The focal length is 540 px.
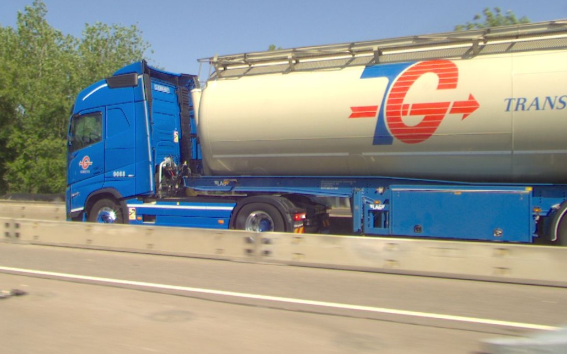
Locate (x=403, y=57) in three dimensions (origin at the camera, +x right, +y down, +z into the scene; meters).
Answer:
(2.10, -2.05, 9.85)

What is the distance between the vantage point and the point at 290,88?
406 inches

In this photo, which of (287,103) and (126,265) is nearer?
(126,265)

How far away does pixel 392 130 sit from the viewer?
9.60 metres

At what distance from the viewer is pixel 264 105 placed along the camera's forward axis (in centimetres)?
1043

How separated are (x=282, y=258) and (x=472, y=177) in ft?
11.6

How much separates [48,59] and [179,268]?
102ft

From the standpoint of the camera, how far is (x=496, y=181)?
972 centimetres

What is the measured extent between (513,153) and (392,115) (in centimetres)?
196

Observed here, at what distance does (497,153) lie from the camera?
361 inches

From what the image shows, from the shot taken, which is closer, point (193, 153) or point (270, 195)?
point (270, 195)

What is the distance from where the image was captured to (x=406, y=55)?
9.99m

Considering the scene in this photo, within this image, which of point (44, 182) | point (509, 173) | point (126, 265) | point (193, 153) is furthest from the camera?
point (44, 182)

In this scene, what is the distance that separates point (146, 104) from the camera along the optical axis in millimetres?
11478

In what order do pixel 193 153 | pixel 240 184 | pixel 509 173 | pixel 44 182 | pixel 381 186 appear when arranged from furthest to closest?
pixel 44 182
pixel 193 153
pixel 240 184
pixel 381 186
pixel 509 173

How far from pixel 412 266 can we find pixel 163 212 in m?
5.34

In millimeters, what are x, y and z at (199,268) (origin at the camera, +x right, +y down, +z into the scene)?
(-1387, 1442, 8767)

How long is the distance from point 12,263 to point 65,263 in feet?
2.87

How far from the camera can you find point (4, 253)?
9886 mm

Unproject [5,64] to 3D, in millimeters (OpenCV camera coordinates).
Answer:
(-16339, -6371, 30202)

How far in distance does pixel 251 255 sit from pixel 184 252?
1.29 metres

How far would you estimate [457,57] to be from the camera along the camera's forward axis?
9510 mm

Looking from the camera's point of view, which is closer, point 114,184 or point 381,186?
point 381,186
